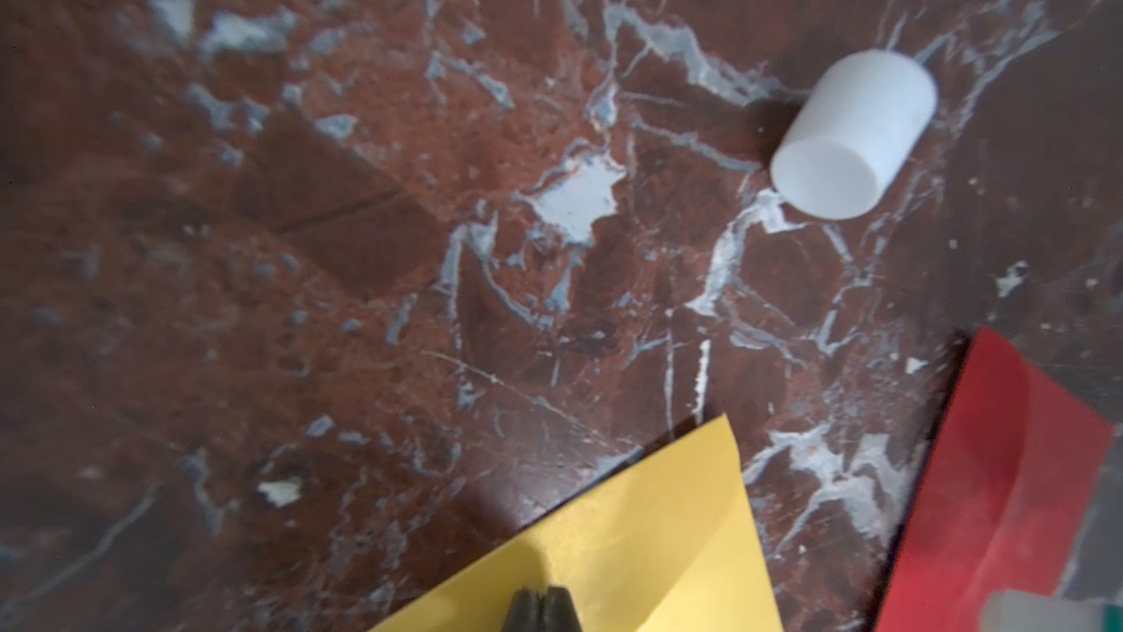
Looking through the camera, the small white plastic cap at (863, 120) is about 88 mm away.
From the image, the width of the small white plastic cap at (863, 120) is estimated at 23 mm.
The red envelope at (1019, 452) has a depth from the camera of 144 mm.
